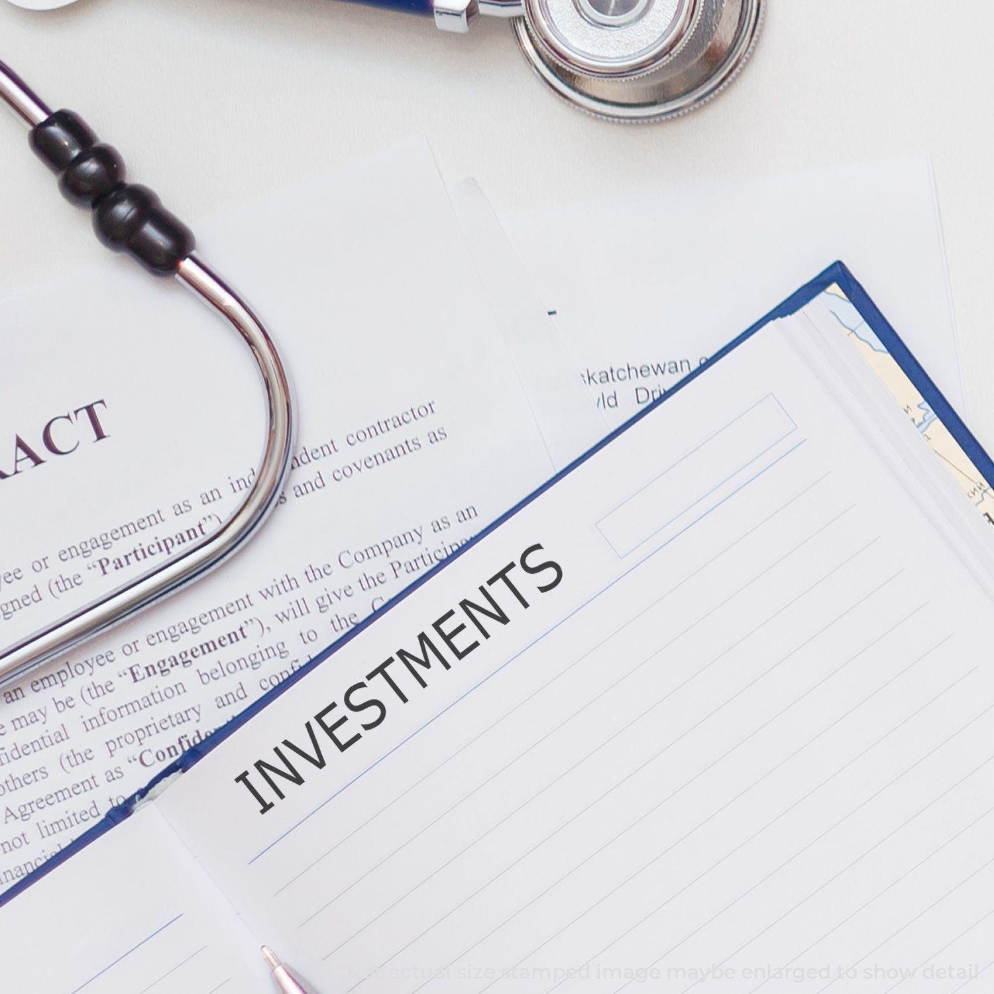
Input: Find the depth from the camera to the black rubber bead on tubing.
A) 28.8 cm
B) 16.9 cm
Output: A
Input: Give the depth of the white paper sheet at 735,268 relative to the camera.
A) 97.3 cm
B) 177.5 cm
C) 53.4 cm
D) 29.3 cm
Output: D
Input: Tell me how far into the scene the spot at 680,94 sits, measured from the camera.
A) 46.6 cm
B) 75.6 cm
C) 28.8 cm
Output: C
